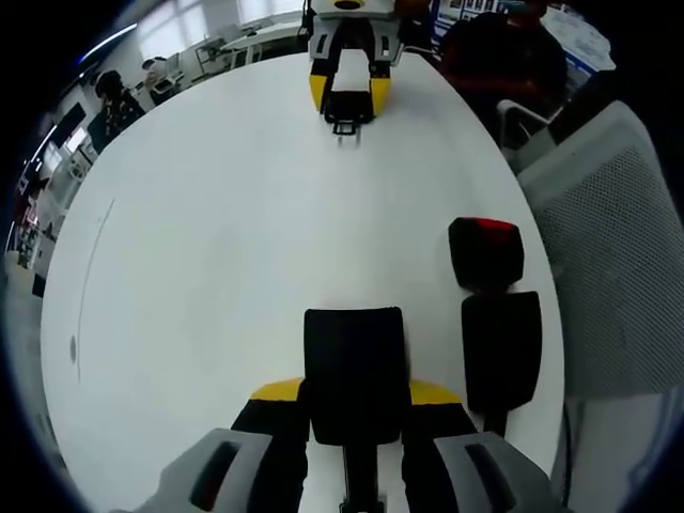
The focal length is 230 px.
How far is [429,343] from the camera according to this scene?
0.138 meters

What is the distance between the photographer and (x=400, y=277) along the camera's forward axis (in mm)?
153

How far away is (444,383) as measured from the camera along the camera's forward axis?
12.9 centimetres

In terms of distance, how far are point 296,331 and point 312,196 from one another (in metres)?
0.107

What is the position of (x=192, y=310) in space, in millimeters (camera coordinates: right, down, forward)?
(-124, 30, 144)

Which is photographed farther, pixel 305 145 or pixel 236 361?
pixel 305 145

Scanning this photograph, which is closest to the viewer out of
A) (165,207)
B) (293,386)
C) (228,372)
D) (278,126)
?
(293,386)

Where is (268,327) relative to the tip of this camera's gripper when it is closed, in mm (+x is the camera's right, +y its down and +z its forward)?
(-59, -21, 26)

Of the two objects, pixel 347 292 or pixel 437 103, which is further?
pixel 437 103

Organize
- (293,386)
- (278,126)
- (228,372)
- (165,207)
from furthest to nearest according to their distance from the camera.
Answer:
1. (278,126)
2. (165,207)
3. (228,372)
4. (293,386)

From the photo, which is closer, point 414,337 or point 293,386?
point 293,386

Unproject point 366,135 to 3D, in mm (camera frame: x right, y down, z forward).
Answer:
(15, -141, 203)

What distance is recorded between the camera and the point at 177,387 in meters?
0.123

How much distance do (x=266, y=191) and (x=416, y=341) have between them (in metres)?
0.168

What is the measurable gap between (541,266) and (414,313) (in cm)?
14.0

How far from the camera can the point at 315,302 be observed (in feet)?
0.483

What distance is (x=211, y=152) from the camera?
0.203 metres

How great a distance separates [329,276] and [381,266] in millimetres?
36

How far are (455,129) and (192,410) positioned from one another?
38.6cm

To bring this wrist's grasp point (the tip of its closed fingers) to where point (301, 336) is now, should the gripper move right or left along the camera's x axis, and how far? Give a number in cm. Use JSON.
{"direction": "left", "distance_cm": 3.5}

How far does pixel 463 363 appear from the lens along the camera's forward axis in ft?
0.435

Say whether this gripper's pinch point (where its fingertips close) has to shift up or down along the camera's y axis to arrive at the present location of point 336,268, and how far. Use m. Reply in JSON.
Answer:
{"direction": "up", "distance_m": 0.061}

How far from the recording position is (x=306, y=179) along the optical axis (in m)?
0.182

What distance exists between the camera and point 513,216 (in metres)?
0.173

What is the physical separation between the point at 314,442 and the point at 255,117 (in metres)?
0.345

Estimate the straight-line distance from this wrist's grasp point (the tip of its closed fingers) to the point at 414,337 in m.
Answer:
0.047

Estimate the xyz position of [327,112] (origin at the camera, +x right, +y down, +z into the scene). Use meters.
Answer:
(-0.025, -0.170, 0.197)
